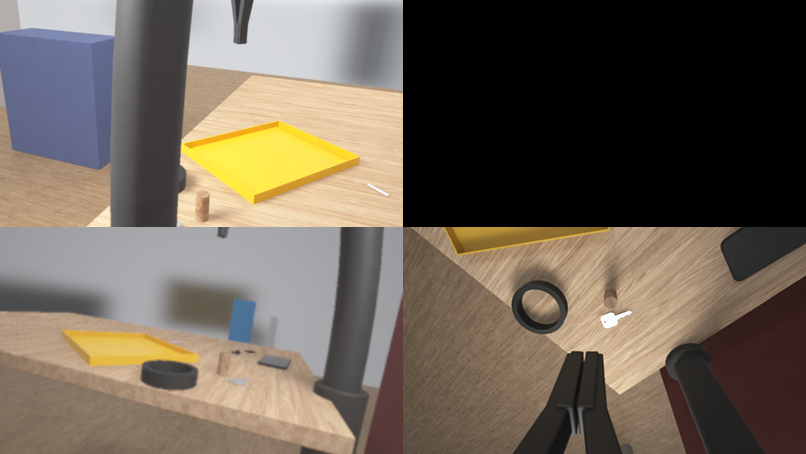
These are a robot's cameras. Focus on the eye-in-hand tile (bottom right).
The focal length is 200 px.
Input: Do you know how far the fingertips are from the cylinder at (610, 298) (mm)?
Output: 235
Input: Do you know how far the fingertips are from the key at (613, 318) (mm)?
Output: 292
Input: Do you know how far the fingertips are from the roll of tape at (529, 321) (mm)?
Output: 319
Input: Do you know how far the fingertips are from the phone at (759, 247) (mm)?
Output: 359
